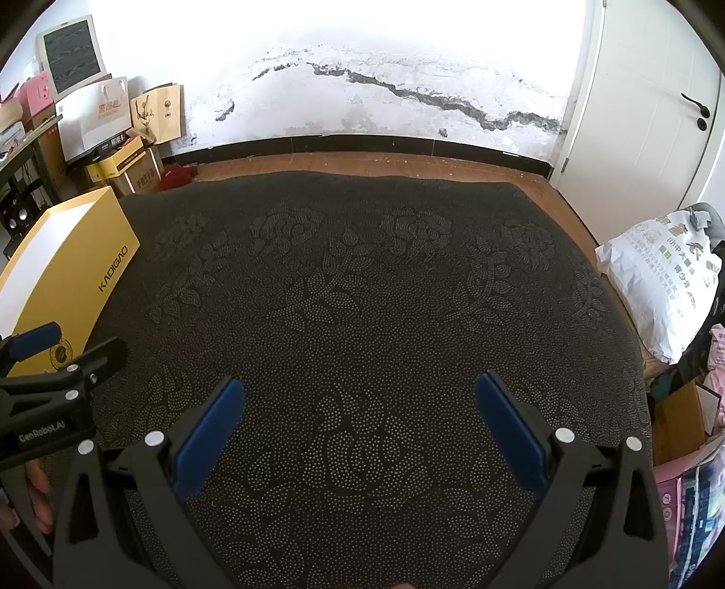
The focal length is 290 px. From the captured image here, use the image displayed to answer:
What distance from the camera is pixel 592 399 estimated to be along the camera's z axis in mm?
201

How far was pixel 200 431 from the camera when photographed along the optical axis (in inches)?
2.72

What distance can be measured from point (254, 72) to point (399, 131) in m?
0.862

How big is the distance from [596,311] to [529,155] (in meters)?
1.608

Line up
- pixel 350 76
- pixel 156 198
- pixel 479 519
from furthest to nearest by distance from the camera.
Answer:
pixel 350 76 > pixel 156 198 > pixel 479 519

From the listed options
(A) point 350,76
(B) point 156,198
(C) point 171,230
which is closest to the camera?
(C) point 171,230

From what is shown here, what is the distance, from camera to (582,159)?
1.095m

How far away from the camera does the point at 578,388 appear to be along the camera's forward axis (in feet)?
0.690

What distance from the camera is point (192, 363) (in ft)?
0.723

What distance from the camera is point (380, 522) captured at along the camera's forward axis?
15.1cm

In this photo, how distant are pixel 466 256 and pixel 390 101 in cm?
133.5

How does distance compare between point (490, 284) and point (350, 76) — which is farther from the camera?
point (350, 76)

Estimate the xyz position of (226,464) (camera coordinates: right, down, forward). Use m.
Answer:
(-0.104, 0.129, 0.171)

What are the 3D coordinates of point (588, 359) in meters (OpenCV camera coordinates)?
(0.245, 0.070, 0.229)

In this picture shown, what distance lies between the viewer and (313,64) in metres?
1.062

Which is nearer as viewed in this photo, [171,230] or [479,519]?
[479,519]

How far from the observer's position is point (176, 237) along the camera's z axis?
1.074ft

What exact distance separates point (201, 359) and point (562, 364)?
346mm

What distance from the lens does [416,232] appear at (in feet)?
1.104

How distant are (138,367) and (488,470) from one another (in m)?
0.330

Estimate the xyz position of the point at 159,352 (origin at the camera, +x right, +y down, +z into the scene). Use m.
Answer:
(-0.200, 0.057, 0.223)

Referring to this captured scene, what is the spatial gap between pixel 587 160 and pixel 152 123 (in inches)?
93.92

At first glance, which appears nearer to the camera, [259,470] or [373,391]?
[259,470]
